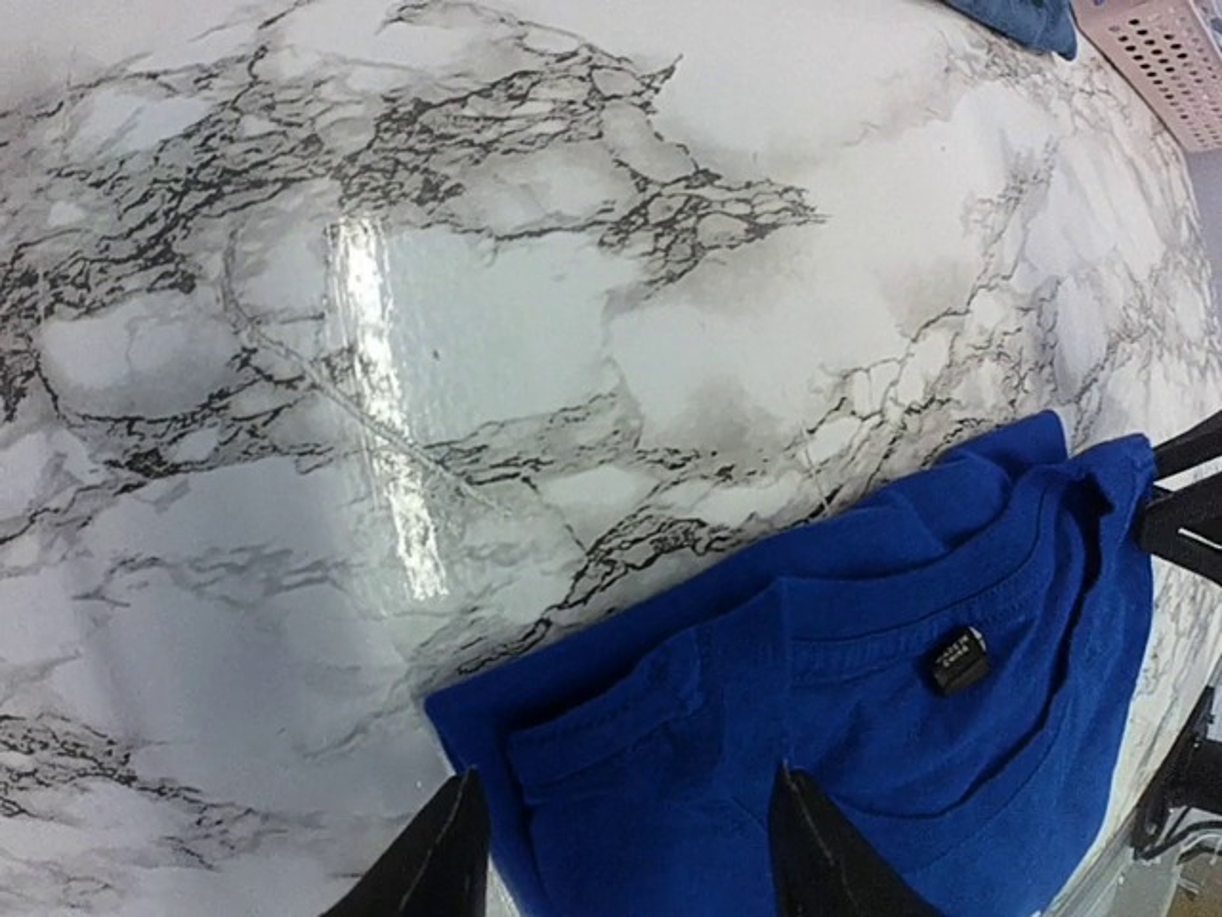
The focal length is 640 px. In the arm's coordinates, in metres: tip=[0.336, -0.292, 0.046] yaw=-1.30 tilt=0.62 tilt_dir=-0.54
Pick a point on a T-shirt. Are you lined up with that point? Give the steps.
T-shirt: at (625, 746)
Where the gripper would land if lowered straight down: (564, 744)
Offset right in the image ≈ 0.013 m
Offset up in the image ≈ -0.003 m
Image right, in the arm's axes = (cos(yaw), sin(yaw)) = (cos(-1.30), sin(-1.30)) = (0.267, -0.964)
Image up, in the arm's axes = (-sin(yaw), cos(yaw)) = (0.964, 0.267)
Move = offset right × image right + offset up × image up = 0.013 × (0.267, -0.964) + (-0.003) × (0.964, 0.267) = (0.001, -0.013) m
Target = tip + move = (0.336, -0.292) + (0.001, -0.013) = (0.337, -0.305) m
Length of the move = √(0.001² + (-0.013)²) = 0.013 m
Lined up (within 0.02 m)? 0.013 < 0.02, so yes
